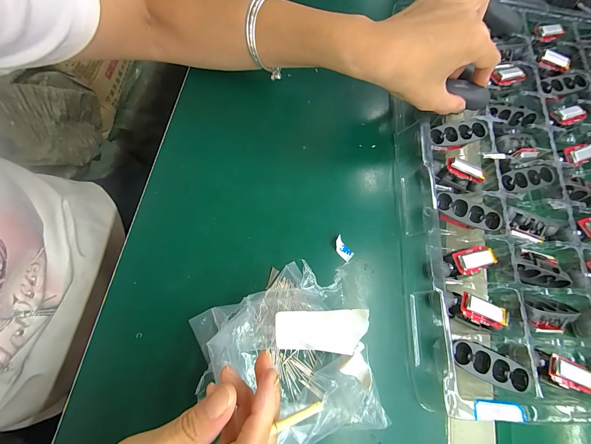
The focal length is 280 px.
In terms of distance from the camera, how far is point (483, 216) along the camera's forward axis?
26.5 centimetres

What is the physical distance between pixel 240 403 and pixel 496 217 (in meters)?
0.267

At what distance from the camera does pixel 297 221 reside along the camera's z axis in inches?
10.80

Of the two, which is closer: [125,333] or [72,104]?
[125,333]

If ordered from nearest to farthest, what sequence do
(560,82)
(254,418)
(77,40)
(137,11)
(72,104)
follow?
1. (254,418)
2. (77,40)
3. (137,11)
4. (560,82)
5. (72,104)

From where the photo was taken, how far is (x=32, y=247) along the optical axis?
25.1 centimetres

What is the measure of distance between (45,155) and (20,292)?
17.03 inches

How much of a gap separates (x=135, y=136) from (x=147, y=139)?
0.115ft

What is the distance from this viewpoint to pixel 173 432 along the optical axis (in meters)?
0.145

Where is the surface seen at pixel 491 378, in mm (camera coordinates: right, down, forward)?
(154, 123, 221)

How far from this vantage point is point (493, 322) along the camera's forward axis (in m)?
0.236

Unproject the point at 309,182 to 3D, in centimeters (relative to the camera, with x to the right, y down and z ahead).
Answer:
(1.4, -4.0, 28.8)

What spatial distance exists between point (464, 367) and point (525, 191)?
0.184m

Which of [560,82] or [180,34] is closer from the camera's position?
[180,34]

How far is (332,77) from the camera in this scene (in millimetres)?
331

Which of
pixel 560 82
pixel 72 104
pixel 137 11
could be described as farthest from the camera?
pixel 72 104

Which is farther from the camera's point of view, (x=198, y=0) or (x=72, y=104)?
(x=72, y=104)

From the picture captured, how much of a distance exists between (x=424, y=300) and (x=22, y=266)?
35.5cm

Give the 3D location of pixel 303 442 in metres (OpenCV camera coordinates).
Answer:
(0.006, 0.156, 0.200)

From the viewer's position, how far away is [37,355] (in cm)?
28.9

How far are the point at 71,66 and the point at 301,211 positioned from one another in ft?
2.747

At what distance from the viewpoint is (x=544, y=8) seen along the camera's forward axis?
35.3 cm

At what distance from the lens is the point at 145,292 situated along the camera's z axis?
24.6cm
